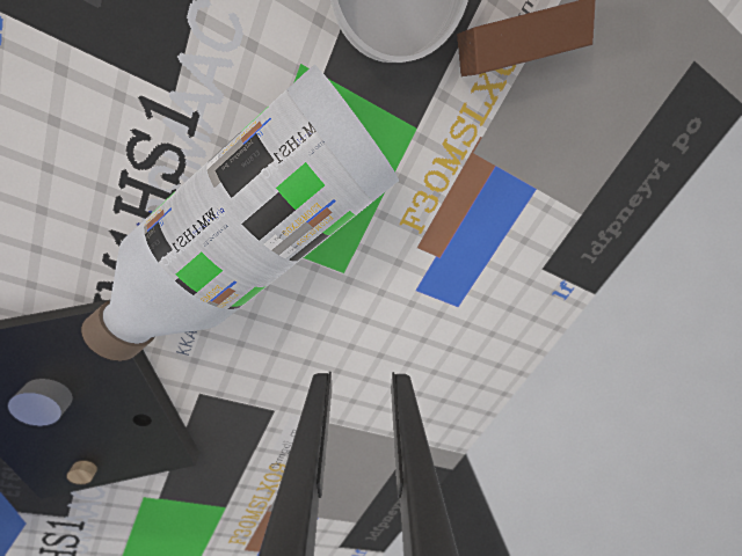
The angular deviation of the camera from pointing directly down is 28°.
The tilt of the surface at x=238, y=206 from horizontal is 20°.
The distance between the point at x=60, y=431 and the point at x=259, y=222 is 22 cm.
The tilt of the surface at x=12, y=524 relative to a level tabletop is 90°.
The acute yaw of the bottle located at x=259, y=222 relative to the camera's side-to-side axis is 37°.
